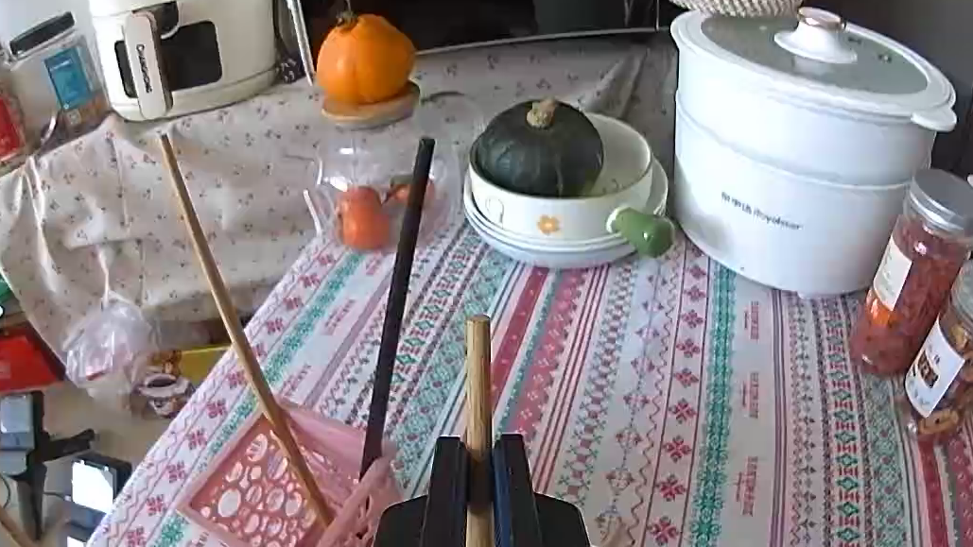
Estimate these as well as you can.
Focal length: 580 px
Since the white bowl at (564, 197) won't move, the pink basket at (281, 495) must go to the right in the image to meet it.
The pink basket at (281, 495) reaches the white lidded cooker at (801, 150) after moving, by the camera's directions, 0.314 metres to the right, 0.201 metres up and 0.052 metres forward.
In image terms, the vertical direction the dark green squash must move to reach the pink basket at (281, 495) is down.
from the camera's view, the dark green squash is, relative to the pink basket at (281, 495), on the right.
